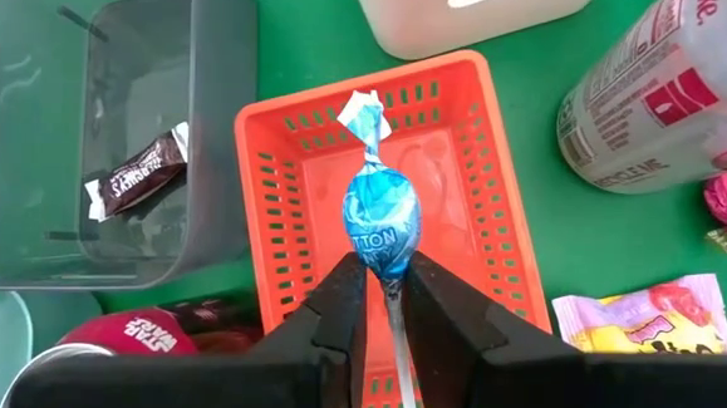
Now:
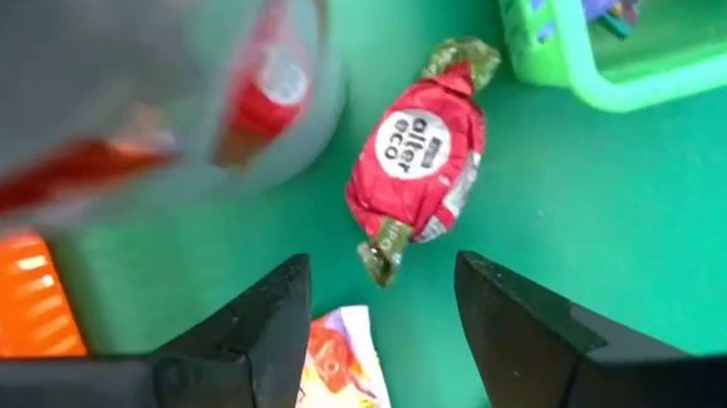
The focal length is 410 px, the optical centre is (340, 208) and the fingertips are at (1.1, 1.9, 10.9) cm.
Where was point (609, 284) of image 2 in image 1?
out of view
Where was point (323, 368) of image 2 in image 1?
[686, 312]
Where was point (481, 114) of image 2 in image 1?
out of view
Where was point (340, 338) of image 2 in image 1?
[695, 293]
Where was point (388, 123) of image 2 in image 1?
out of view
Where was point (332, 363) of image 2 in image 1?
[692, 308]
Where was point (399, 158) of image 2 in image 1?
out of view
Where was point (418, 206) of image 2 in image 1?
out of view
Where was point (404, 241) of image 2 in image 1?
out of view
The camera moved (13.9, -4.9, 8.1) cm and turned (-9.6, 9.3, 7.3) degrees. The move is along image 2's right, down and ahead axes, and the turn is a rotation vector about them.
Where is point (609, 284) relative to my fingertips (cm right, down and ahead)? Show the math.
Same point in image 1: out of view, so can't triangulate
Depth ~ 12.9 cm
Right of the camera = (x - centre x) * depth / focal length = (609 - 340) * 12.9 / 410 = 8.5 cm
Down from the camera = (y - centre y) * depth / focal length = (284 - 208) * 12.9 / 410 = 2.4 cm
From the fingertips = (right, down, depth) - fingertips = (8.5, 2.4, 12.9) - (1.1, 1.9, 10.9) = (7.4, 0.5, 2.0) cm
Would the fingertips close on that exact spot? no
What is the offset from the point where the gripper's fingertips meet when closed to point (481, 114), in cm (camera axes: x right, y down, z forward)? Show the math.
Same point in image 1: out of view, so can't triangulate
Depth ~ 11.5 cm
Right of the camera = (x - centre x) * depth / focal length = (481 - 340) * 11.5 / 410 = 4.0 cm
Down from the camera = (y - centre y) * depth / focal length = (114 - 208) * 11.5 / 410 = -2.6 cm
From the fingertips = (right, down, depth) - fingertips = (4.0, -2.6, 11.5) - (1.1, 1.9, 10.9) = (2.9, -4.5, 0.6) cm
Would the fingertips close on that exact spot? no
